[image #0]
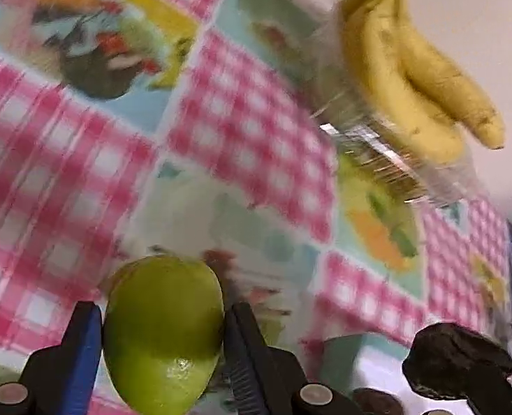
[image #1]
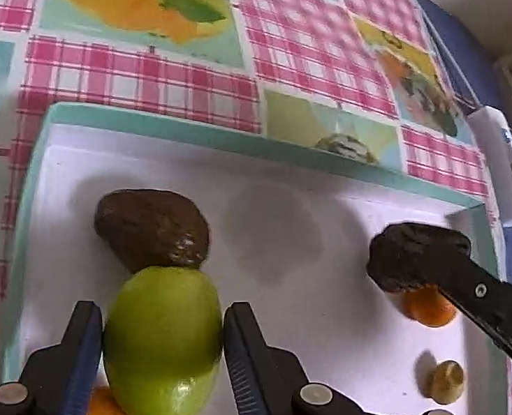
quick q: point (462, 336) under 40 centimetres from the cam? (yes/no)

Yes

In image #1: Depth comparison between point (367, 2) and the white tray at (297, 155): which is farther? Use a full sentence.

Of point (367, 2) and the white tray at (297, 155), the more remote from the camera is point (367, 2).

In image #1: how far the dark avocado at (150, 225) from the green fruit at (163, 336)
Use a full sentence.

The Euclidean distance from the dark avocado at (150, 225) to the green fruit at (163, 336) measures 4.4 centimetres.

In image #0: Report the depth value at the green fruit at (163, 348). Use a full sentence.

The camera sees the green fruit at (163, 348) at a depth of 10.8 centimetres.

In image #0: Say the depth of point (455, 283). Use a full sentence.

Judging by eye, point (455, 283) is 36.0 centimetres from the camera.

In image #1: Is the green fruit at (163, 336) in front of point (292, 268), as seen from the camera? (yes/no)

Yes

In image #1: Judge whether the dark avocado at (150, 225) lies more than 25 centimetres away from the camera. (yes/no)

No

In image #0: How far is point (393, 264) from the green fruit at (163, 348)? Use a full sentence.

The straight-line distance between point (393, 264) and the green fruit at (163, 348) is 23.1 centimetres.

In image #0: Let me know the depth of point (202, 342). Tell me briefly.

The camera sees point (202, 342) at a depth of 11.3 centimetres.

